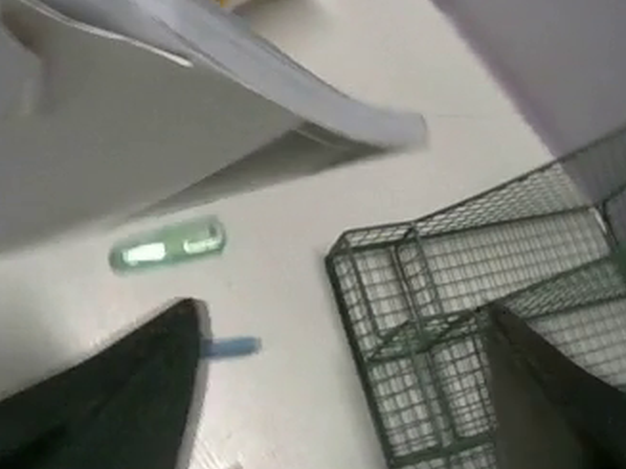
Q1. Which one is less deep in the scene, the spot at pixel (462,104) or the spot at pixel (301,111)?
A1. The spot at pixel (301,111)

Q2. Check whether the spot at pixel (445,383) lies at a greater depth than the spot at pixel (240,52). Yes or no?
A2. Yes

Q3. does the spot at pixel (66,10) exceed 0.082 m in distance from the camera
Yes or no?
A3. Yes

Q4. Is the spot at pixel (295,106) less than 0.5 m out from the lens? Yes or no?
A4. Yes

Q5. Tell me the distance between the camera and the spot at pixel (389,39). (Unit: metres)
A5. Approximately 0.737 m

